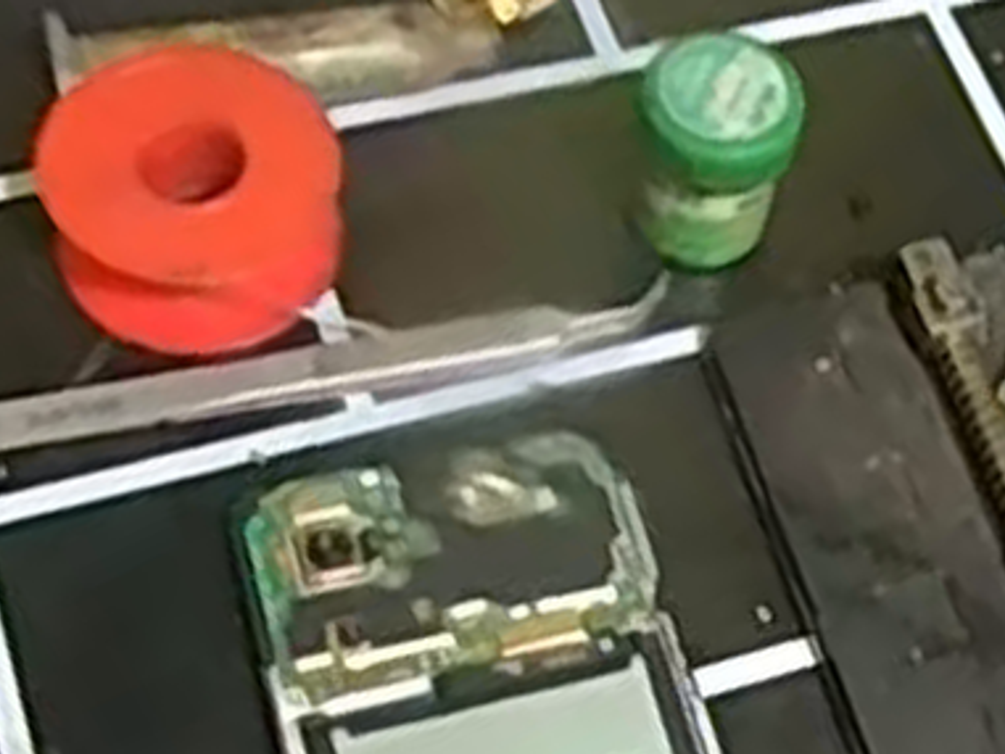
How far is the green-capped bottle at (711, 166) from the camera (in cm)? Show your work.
Endpoints: (719, 31), (719, 270)
True size ≈ 4.7 cm
Size in the image = 270 - 31 = 239 px
Focal length ≈ 2040 px
Depth = focal length * true size / size in the image = 2040 * 4.7 / 239 = 40.1 cm
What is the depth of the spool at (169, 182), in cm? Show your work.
Endpoints: (31, 176), (345, 176)
True size ≈ 6.0 cm
Size in the image = 345 - 31 = 314 px
Depth = focal length * true size / size in the image = 2040 * 6.0 / 314 = 39.0 cm
